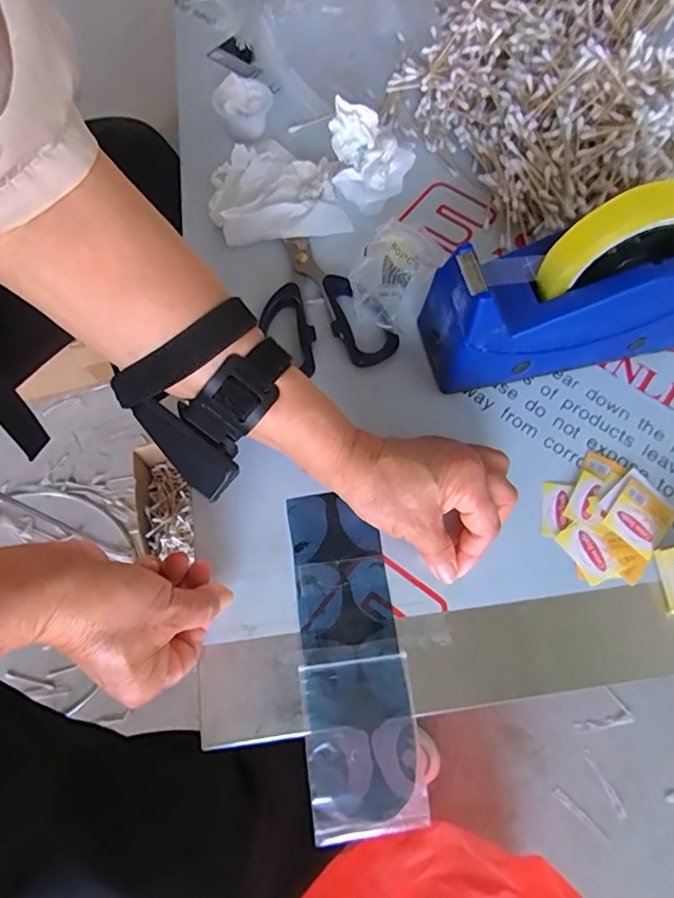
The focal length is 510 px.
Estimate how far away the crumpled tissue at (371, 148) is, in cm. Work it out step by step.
Edge pixels: (328, 122), (399, 193)
Actual span ≈ 8.8 cm
Apparent span = √((399 − 328)² + (193 − 122)²) = 100 px
Depth = focal length × actual span / apparent span = 510 × 8.8 / 100 = 44.9 cm
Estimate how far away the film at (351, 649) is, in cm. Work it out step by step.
Edge pixels: (331, 494), (373, 837)
Actual span ≈ 21.8 cm
Apparent span = √((373 − 331)² + (837 − 494)²) = 346 px
Depth = focal length × actual span / apparent span = 510 × 21.8 / 346 = 32.1 cm
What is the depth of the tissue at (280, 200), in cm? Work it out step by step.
Edge pixels: (208, 214), (347, 214)
Actual span ≈ 12.1 cm
Apparent span = 347 − 208 = 139 px
Depth = focal length × actual span / apparent span = 510 × 12.1 / 139 = 44.4 cm
